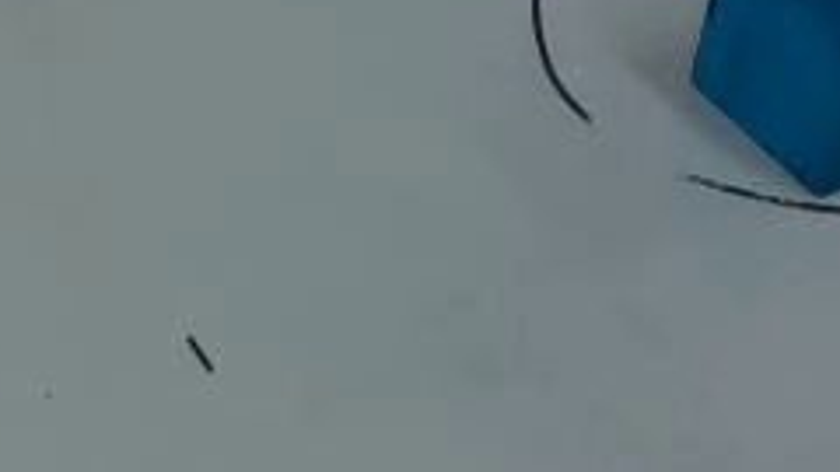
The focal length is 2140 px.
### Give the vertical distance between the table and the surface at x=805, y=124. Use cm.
2.3 centimetres

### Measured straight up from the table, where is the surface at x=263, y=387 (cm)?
0.0 centimetres

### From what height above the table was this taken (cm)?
37.4 centimetres

